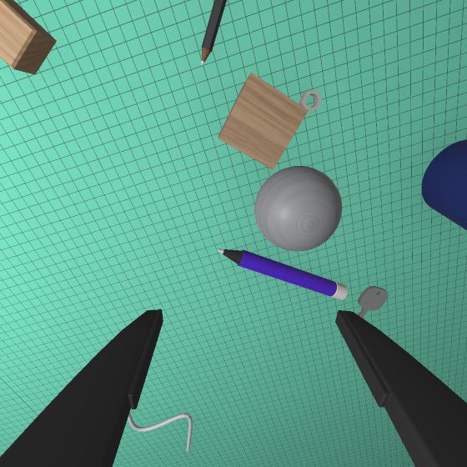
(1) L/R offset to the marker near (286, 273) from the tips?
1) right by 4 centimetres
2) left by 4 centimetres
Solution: 1
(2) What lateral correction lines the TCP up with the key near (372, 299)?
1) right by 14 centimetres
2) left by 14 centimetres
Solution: 1
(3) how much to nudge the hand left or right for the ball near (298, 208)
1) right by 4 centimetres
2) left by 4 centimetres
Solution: 1
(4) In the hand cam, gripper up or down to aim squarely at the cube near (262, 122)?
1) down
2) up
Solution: 2
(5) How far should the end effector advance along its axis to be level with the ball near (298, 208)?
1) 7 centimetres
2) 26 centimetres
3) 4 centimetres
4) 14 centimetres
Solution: 1
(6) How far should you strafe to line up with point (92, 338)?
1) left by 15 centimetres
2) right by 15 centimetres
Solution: 1
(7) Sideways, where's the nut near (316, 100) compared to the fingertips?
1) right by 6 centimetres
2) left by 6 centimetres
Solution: 1
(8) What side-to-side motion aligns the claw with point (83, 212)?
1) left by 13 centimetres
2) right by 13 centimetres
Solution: 1
